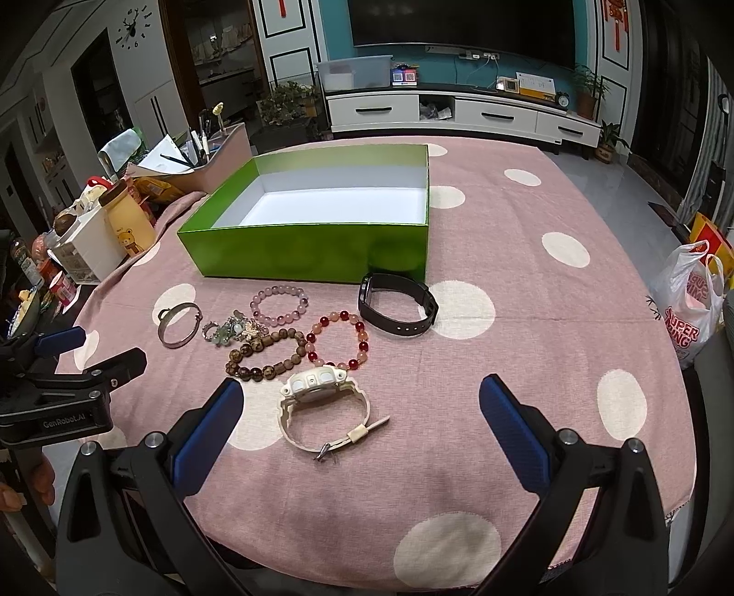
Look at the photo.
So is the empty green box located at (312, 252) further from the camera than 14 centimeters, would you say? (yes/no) yes
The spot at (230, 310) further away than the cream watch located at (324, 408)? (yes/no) yes
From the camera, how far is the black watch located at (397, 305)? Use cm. Close to 26.1 centimeters.
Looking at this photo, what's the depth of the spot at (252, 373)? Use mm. The depth is 219 millimeters.
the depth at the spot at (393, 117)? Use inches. I'd estimate 62.3 inches.
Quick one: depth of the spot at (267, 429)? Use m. Depth: 0.194 meters.
